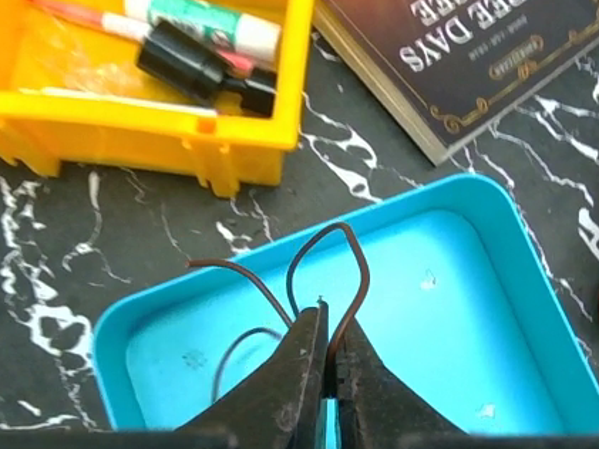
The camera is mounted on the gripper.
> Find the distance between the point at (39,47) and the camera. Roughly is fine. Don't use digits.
Thirty-three centimetres
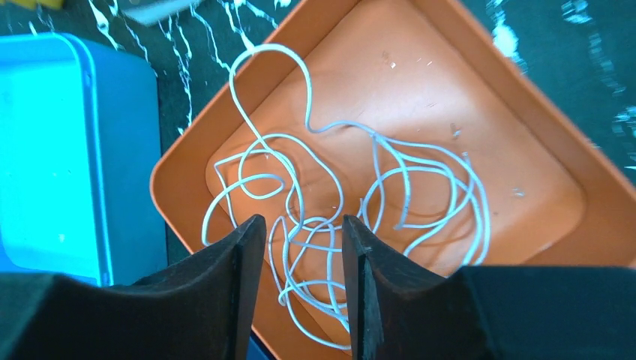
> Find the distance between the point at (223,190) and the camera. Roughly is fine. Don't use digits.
Twenty-four centimetres
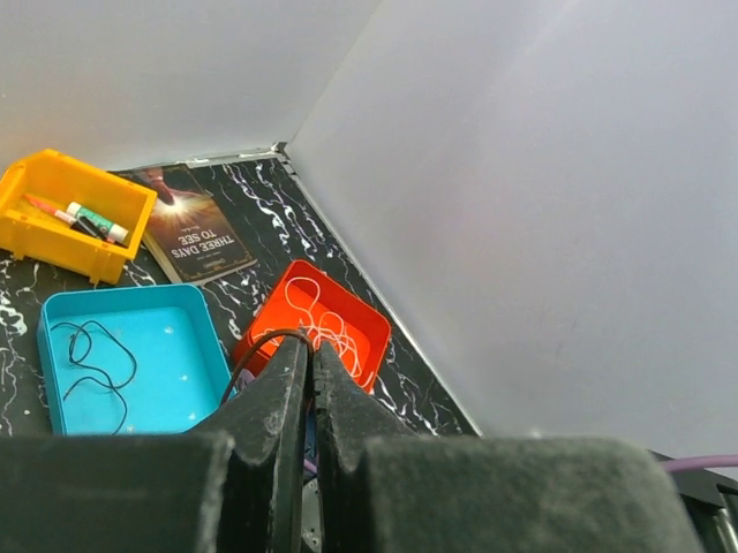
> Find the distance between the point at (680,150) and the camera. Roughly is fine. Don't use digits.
Sixty-two centimetres
